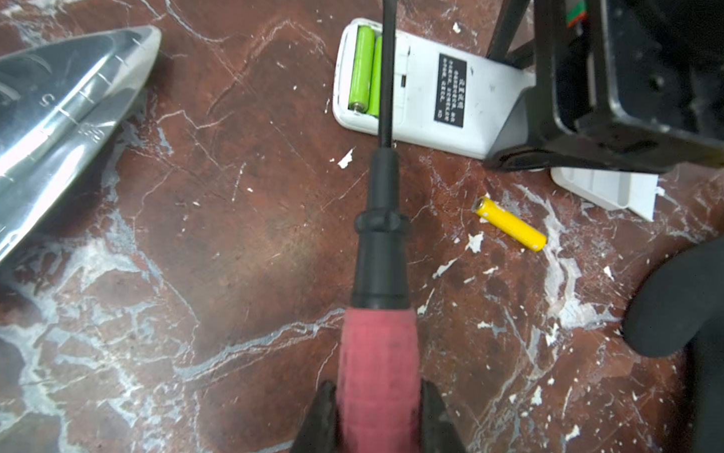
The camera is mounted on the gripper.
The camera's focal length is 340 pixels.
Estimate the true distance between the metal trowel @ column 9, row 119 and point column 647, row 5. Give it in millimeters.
221 mm.
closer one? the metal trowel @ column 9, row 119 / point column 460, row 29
The metal trowel @ column 9, row 119.
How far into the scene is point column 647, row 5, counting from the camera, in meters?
0.091 m.
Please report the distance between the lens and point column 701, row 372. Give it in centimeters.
19.7 cm.
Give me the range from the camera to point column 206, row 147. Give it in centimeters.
15.9 cm.
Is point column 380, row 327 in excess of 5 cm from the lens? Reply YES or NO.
YES.
